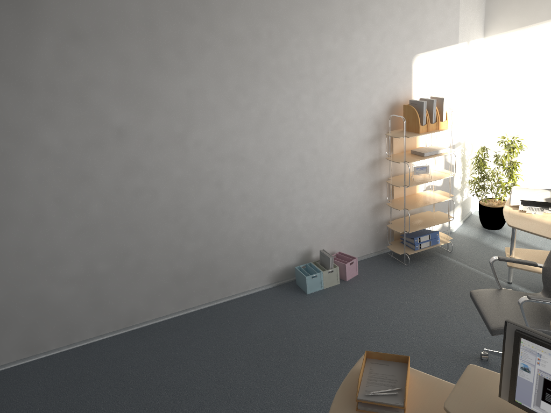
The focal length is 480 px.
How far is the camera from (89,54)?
364cm

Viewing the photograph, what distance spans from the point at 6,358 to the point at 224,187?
2.35 m

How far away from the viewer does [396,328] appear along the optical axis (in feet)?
13.3

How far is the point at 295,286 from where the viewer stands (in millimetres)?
4854

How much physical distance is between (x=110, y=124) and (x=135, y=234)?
976mm

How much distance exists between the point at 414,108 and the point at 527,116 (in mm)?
1802

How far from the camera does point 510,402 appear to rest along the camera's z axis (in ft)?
6.37

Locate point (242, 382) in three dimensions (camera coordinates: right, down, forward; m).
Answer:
(-0.25, 1.33, 3.59)

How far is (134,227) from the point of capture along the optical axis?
13.6ft

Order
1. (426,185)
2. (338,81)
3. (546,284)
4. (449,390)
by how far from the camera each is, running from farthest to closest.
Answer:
1. (426,185)
2. (338,81)
3. (546,284)
4. (449,390)

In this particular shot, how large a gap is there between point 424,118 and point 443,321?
6.32 feet

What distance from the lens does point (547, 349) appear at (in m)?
1.75

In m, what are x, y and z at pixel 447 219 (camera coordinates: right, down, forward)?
(1.84, 0.14, 5.11)

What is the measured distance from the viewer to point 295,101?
4426 mm

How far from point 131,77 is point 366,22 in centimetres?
223

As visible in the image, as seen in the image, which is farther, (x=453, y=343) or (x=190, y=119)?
(x=190, y=119)

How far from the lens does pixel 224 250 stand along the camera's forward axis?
15.0 ft

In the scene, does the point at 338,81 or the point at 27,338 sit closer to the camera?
the point at 27,338

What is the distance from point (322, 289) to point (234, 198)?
4.16ft

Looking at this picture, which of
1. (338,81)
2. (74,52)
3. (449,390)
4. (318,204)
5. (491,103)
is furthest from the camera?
(491,103)

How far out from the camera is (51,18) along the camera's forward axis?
11.4 feet

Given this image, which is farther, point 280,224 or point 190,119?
point 280,224

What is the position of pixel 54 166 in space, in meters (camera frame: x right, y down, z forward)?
(-1.74, -0.32, 3.76)
